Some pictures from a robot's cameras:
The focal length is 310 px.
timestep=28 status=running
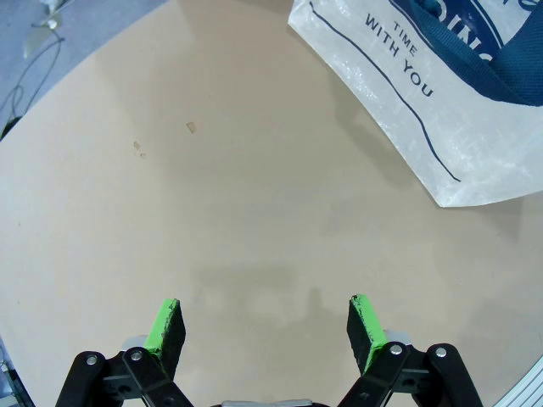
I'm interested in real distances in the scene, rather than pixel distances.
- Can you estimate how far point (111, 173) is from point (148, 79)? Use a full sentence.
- The segment joining point (148, 79) and point (111, 173) has a length of 10.8 cm.
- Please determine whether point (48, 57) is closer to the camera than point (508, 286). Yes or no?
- no
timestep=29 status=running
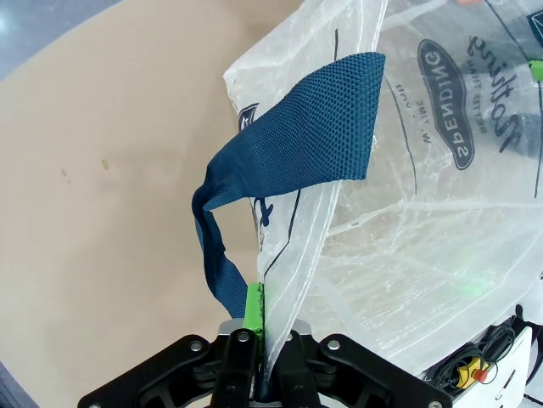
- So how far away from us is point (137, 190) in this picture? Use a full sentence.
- From where the picture was taken, point (137, 190) is about 34.6 cm away.
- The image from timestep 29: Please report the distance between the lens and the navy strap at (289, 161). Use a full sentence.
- The depth of the navy strap at (289, 161) is 10.6 cm.
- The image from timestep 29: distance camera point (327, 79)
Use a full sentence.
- The distance between the lens and point (327, 79) is 8.5 cm.
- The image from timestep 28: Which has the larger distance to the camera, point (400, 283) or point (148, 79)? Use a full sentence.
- Of point (400, 283) and point (148, 79), the camera is farther from point (148, 79).
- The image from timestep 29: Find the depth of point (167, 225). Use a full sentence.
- The camera is separated from point (167, 225) by 36.0 cm.
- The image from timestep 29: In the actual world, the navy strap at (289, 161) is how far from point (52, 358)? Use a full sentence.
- Going straight from the navy strap at (289, 161) to point (52, 358) covers 48.5 cm.
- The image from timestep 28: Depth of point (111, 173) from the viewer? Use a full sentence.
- The camera sees point (111, 173) at a depth of 28.4 cm.
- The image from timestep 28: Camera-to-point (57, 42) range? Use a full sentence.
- The camera is separated from point (57, 42) by 138.0 cm.
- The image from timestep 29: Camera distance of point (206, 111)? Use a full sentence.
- The estimated depth of point (206, 111) from the camera is 34.8 cm.
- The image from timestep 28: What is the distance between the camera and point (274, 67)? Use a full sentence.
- The range from the camera to point (274, 67) is 28.0 cm.
